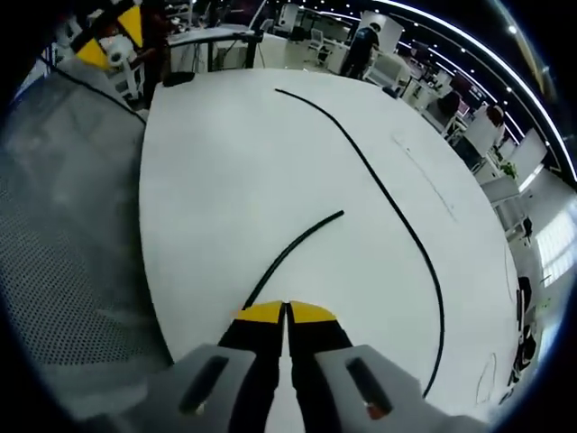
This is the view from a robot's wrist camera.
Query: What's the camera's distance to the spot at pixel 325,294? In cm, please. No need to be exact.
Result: 19 cm
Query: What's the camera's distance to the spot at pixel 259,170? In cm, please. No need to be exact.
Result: 26 cm
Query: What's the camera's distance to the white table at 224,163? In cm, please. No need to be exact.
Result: 25 cm
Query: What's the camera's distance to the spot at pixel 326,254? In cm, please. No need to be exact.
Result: 22 cm
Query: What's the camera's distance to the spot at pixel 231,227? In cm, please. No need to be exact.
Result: 21 cm
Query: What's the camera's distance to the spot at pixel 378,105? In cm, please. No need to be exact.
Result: 56 cm
